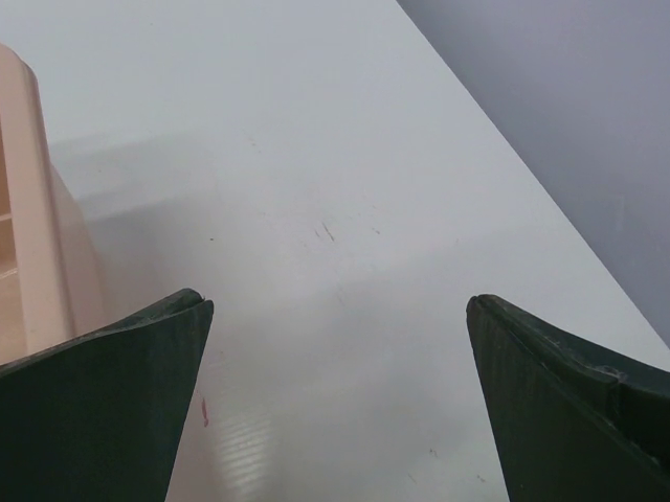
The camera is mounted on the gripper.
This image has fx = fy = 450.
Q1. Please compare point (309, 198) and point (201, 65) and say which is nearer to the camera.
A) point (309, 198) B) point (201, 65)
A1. A

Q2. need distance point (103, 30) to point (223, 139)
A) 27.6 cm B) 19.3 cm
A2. B

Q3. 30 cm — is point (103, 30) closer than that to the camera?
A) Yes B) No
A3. B

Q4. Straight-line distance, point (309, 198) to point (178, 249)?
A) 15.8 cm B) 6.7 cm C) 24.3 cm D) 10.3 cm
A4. D

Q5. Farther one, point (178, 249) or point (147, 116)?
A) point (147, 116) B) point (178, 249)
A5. A

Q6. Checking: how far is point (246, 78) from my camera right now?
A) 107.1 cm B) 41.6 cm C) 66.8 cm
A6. B

